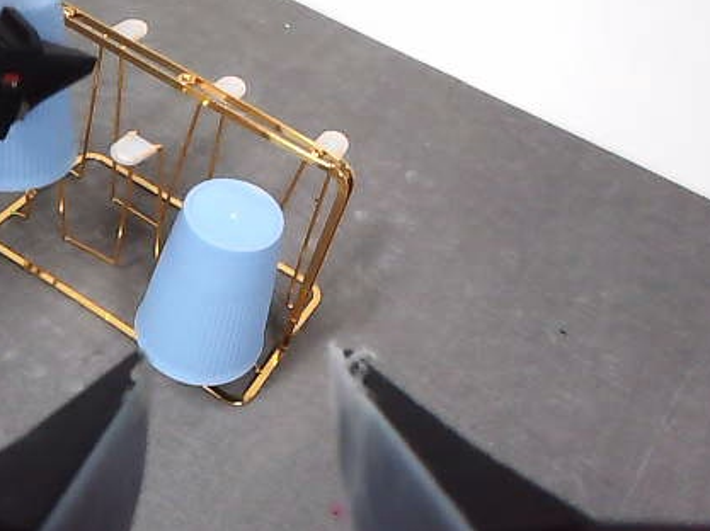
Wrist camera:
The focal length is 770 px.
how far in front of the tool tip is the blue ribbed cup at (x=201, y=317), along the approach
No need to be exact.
271 millimeters.

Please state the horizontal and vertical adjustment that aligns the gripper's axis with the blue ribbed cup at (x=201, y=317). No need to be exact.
Left: 30 millimeters / down: 130 millimeters.

